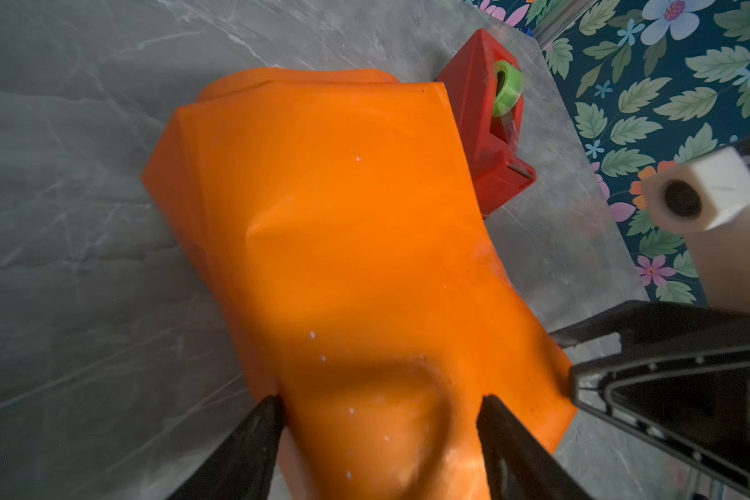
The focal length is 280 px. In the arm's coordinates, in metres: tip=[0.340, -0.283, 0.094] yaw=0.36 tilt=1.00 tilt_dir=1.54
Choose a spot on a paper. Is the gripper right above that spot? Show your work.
Paper: pixel (346, 238)
Spot straight below the gripper: (382, 414)
Offset right in the image ≈ -0.018 m
Offset up in the image ≈ 0.056 m
Image right, in the arm's axes = (cos(yaw), sin(yaw)) = (cos(0.36), sin(0.36)) = (0.936, 0.352)
Image up, in the arm's axes = (-sin(yaw), cos(yaw)) = (-0.352, 0.936)
Move = offset right × image right + offset up × image up = -0.018 × (0.936, 0.352) + 0.056 × (-0.352, 0.936) = (-0.037, 0.046) m
Target = tip + move = (0.340, -0.283) + (-0.037, 0.046) = (0.303, -0.237) m
Length of the move = √((-0.037)² + 0.046²) = 0.059 m
Lined up (within 0.02 m)? 0.059 ≥ 0.02, so no
